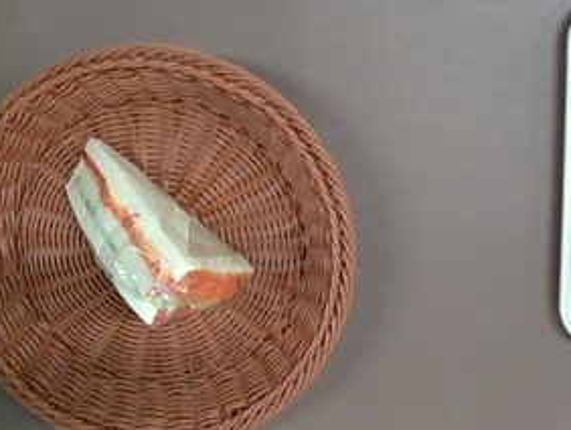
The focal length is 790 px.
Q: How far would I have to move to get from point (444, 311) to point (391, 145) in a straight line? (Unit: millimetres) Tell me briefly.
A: Somewhere around 138 mm.
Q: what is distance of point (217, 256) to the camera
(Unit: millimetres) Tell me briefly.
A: 539 mm or so.
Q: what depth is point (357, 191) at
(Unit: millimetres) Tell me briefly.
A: It's 605 mm away.
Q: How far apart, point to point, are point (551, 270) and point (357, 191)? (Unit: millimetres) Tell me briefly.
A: It's about 165 mm.
